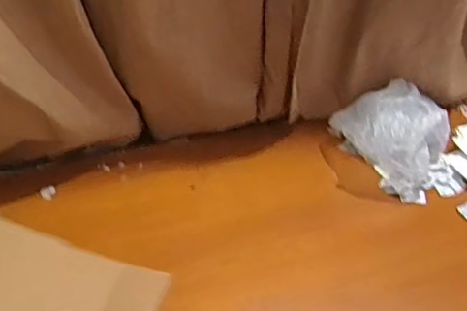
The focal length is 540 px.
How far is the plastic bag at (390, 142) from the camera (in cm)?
96.3
